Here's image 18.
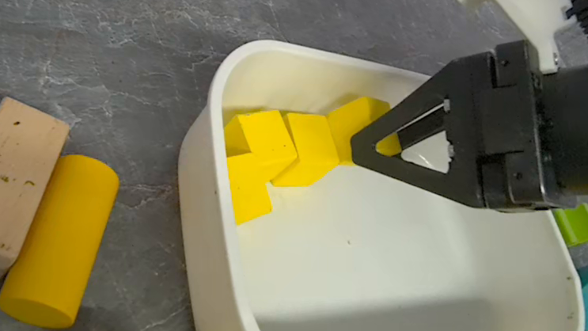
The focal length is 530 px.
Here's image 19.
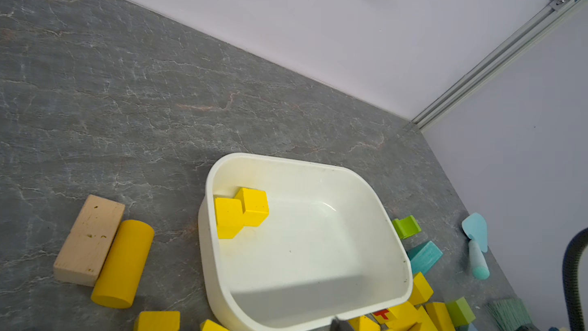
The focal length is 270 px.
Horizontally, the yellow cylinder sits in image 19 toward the left.
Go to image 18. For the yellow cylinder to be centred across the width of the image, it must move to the right.
